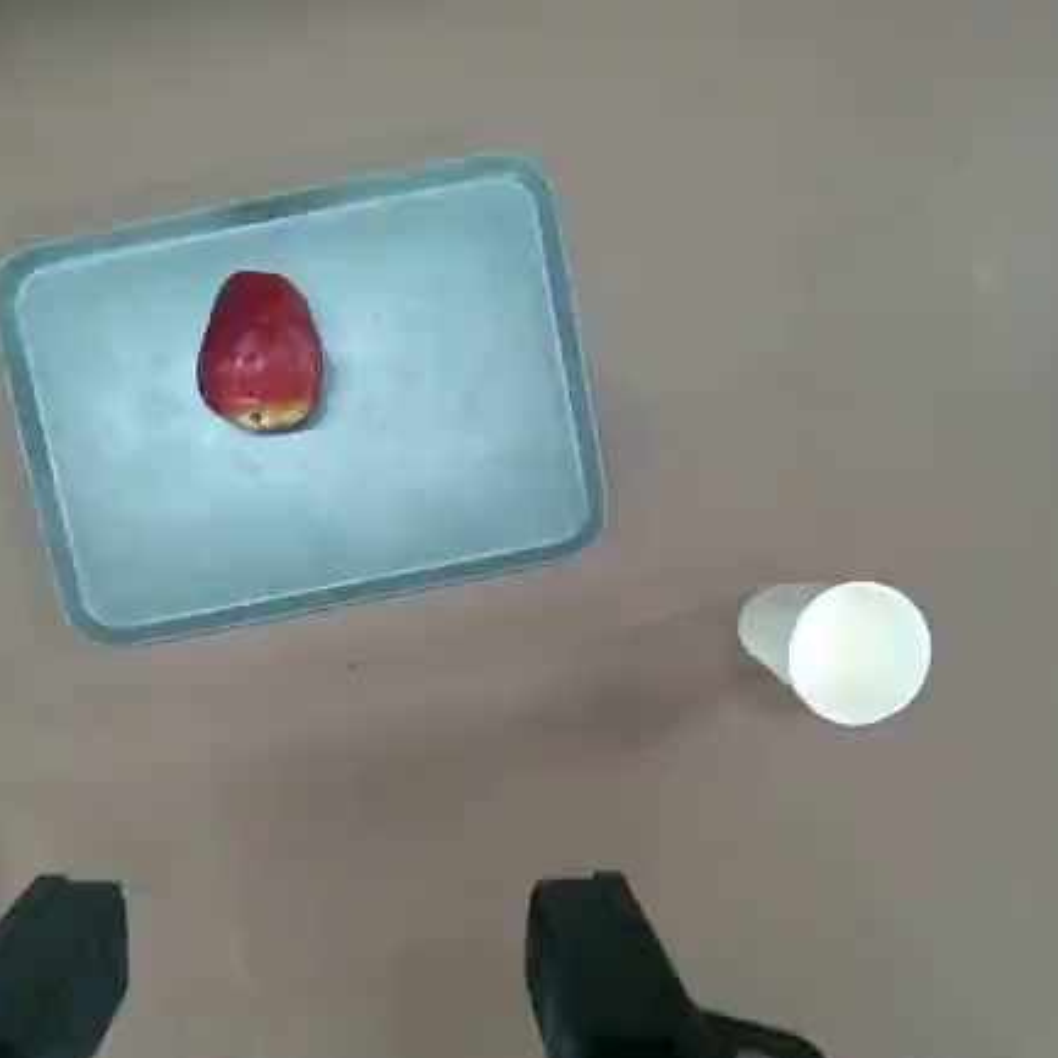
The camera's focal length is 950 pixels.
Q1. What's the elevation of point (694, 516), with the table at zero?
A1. around 0.000m

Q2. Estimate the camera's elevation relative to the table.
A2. around 0.604m

